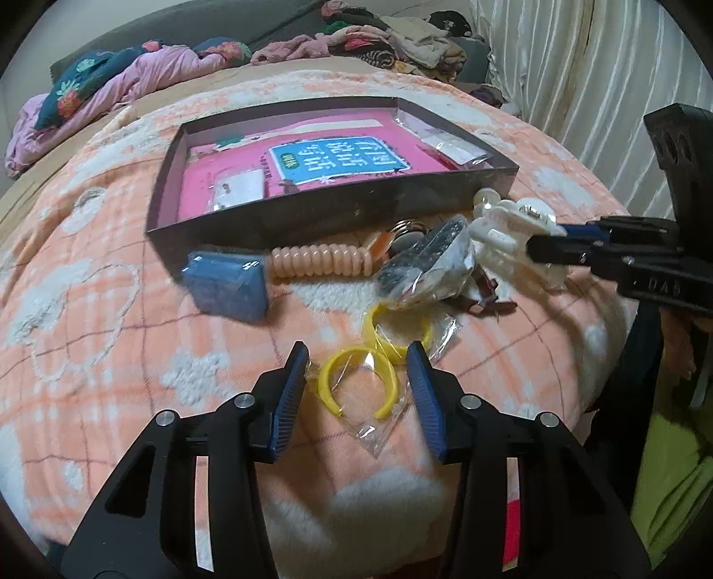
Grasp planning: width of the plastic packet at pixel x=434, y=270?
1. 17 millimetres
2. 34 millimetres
2
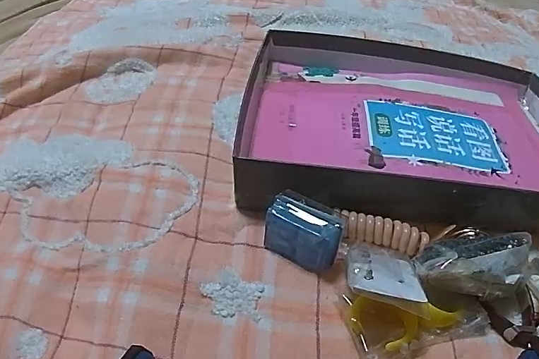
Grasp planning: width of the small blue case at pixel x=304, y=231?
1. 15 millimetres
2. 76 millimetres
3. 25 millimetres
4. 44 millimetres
4
